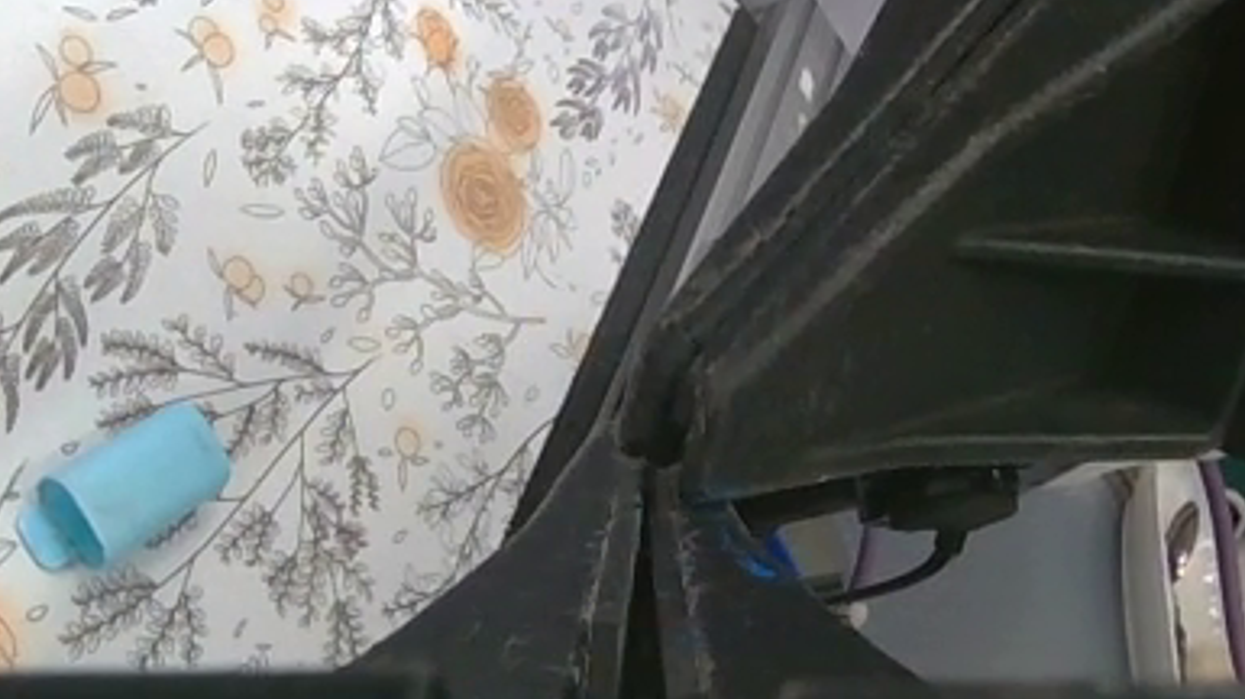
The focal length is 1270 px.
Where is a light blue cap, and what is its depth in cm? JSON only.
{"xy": [95, 509], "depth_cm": 26.8}
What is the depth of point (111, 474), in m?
0.27
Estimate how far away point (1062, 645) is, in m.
0.71
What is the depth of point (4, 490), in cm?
27.2
